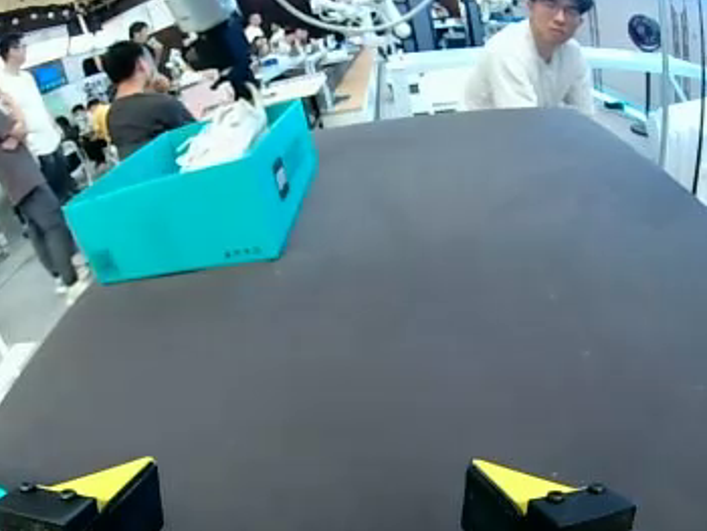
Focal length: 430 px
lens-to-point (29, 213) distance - 195 cm
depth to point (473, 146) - 78 cm
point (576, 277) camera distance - 41 cm
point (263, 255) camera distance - 54 cm
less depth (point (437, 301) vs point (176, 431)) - point (176, 431)
